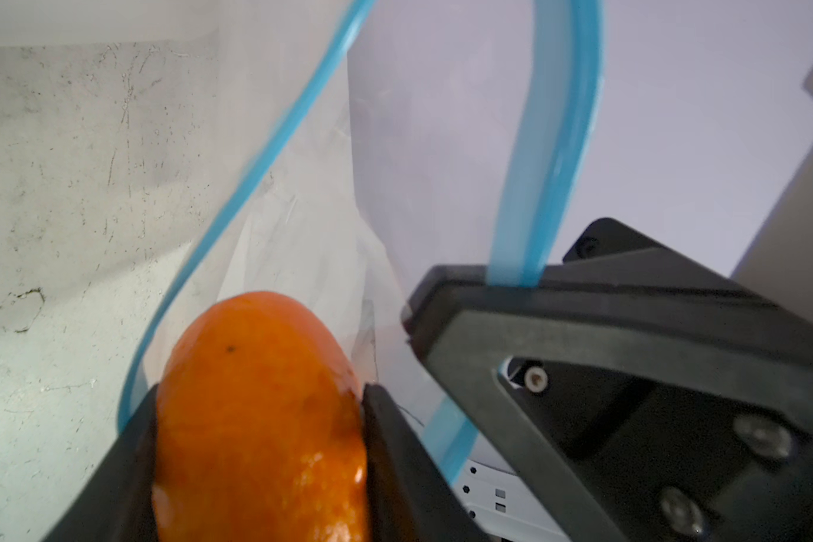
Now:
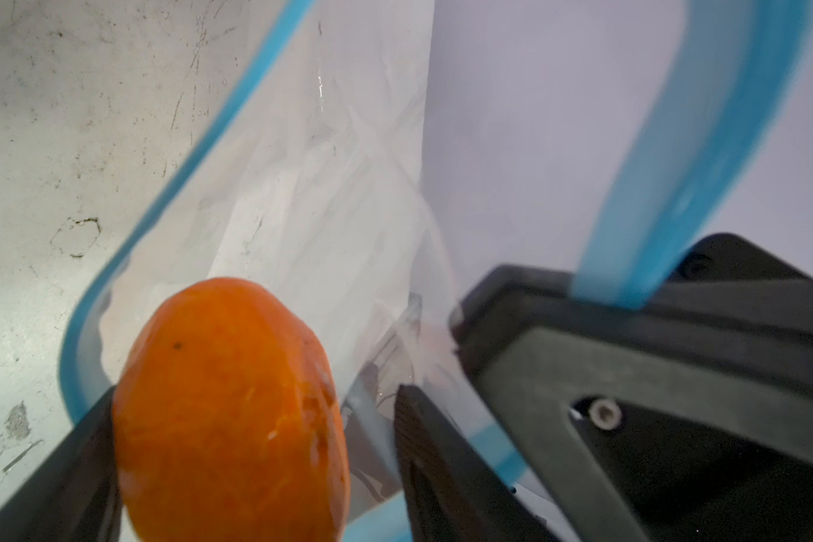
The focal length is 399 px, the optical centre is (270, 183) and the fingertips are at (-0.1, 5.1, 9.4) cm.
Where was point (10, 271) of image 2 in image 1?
out of view
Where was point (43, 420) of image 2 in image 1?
[1, 513]
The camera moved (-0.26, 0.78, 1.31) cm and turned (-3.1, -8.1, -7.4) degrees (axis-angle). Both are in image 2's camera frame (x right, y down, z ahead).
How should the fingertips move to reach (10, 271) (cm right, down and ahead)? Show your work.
Same point in image 1: out of view, so can't triangulate
Depth ≈ 17.7 cm
Right of the camera ≈ -11.5 cm
Down from the camera ≈ 3.7 cm
Offset = (right, down, depth) - fingertips = (-11.5, 3.7, 17.7) - (-0.1, 5.1, 9.4) = (-11.4, -1.4, 8.3) cm
Would the fingertips close on that exact spot? no
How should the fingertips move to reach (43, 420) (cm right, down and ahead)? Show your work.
Same point in image 1: (1, 513)
Lens distortion: small
Corrected for the turn = (1, 513) rotated by (3.1, 8.1, 7.4) degrees = (51, 424)
Shift in x = 51 - 43 = 8 px, too small to triangulate
Depth ≈ 19.9 cm
Right of the camera ≈ -11.3 cm
Down from the camera ≈ 11.1 cm
Offset = (right, down, depth) - fingertips = (-11.3, 11.1, 19.9) - (-0.1, 5.1, 9.4) = (-11.2, 6.0, 10.5) cm
Would the fingertips close on that exact spot? no
